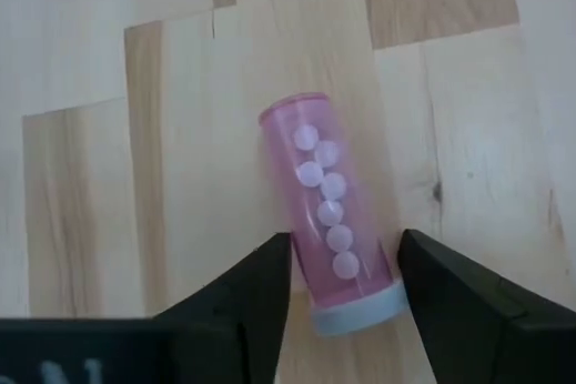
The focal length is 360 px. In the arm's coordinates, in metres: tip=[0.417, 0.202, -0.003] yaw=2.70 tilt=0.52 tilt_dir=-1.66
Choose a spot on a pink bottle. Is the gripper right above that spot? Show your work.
Pink bottle: at (359, 296)
Going straight down, the gripper lands at: (350, 248)
Offset right in the picture ~ 0.003 m
Offset up in the picture ~ -0.013 m
Picture right, in the arm's axes = (cos(yaw), sin(yaw)) = (cos(2.70), sin(2.70)) = (-0.904, 0.427)
Picture up, in the arm's axes = (-sin(yaw), cos(yaw)) = (-0.427, -0.904)
Move = offset right * picture right + offset up * picture up = 0.003 * (-0.904, 0.427) + (-0.013) * (-0.427, -0.904) = (0.003, 0.013) m
New position = tip + move = (0.417, 0.202) + (0.003, 0.013) = (0.420, 0.215) m
Length of the move = sqrt(0.003**2 + 0.013**2) = 0.013 m
Lined up (within 0.02 m)? 0.013 < 0.02, so yes
